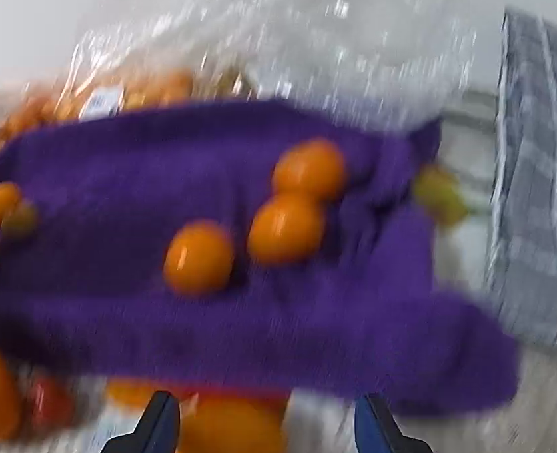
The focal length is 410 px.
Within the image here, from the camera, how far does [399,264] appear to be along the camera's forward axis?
0.163 metres

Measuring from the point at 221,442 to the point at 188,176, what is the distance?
0.652 ft

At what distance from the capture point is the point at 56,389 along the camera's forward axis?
0.473 feet

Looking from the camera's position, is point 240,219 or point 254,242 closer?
point 254,242

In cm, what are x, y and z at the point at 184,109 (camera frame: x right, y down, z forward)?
(-7.1, -9.3, 30.7)

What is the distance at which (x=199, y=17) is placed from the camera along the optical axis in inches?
14.79

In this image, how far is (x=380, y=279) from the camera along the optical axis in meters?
0.168

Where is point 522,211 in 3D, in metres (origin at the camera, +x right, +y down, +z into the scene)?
(0.135, -0.013, 0.200)

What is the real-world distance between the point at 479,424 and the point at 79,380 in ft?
0.579

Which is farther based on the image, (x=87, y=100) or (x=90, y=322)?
(x=87, y=100)

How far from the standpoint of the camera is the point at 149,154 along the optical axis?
0.315m

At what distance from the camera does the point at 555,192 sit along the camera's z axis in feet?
0.689

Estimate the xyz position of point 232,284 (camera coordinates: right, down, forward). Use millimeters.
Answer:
(-21, 27, 191)

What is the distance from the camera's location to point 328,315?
0.454 ft

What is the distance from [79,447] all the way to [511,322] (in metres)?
0.191

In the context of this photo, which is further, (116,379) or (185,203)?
(185,203)

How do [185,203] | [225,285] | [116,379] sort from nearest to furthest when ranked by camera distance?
[116,379] < [225,285] < [185,203]

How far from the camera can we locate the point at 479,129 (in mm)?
310

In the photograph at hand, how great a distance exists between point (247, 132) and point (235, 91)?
5.7 centimetres

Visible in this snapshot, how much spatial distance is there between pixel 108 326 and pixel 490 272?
0.169m

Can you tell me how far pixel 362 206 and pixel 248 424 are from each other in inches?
5.07

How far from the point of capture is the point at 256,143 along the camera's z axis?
29.9 cm

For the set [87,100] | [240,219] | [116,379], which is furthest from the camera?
[87,100]
